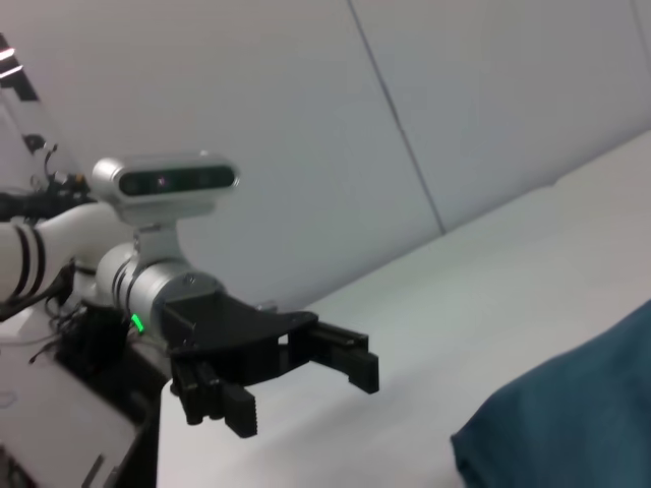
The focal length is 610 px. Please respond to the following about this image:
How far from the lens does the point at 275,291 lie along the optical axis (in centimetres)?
89.7

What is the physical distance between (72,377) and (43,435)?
0.407 feet

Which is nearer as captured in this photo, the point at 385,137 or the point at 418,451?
the point at 418,451

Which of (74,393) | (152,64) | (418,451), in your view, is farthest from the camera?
(74,393)

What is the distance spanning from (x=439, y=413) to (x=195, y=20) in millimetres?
588

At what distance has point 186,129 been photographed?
82.5 cm

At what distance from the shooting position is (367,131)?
87.8 cm

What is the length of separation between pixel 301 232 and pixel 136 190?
0.492 m

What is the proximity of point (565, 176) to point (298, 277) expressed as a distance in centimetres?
40.7

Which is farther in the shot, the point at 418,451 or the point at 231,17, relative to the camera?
the point at 231,17

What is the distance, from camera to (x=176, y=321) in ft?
1.301

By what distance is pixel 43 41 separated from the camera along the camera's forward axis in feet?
2.502

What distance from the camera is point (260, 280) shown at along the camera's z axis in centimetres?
88.9

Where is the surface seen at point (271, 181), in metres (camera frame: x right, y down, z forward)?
(-0.084, -0.092, 0.861)

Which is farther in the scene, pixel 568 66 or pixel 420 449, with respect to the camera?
pixel 568 66

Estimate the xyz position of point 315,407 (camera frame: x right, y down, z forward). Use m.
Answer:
(-0.014, 0.152, 0.587)

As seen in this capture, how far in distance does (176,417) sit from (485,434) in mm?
434

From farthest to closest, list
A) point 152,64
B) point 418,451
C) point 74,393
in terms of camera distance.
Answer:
point 74,393 → point 152,64 → point 418,451

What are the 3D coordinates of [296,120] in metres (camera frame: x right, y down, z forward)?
(-0.047, -0.176, 0.852)

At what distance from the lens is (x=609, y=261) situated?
58.8 cm

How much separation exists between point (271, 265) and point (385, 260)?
17.0 centimetres

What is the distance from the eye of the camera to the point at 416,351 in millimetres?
600

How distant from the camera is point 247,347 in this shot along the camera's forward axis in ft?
1.199
